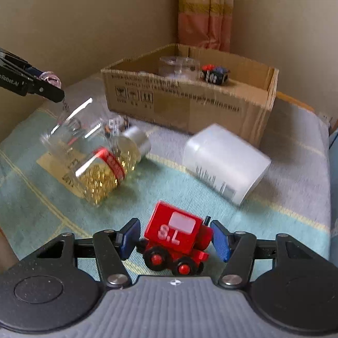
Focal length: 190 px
closer to viewer the spot at (x=320, y=244) vs the red train located at (x=179, y=242): The red train located at (x=179, y=242).
closer to viewer the white tub located at (x=224, y=161) vs the spot at (x=327, y=151): The white tub located at (x=224, y=161).
closer to viewer the spot at (x=118, y=16) vs the pill bottle located at (x=106, y=169): The pill bottle located at (x=106, y=169).
closer to viewer the spot at (x=280, y=109) vs the spot at (x=242, y=268): The spot at (x=242, y=268).
distance camera to the spot at (x=280, y=113): 340 millimetres.
the spot at (x=287, y=126) depth from viewpoint: 311 millimetres.
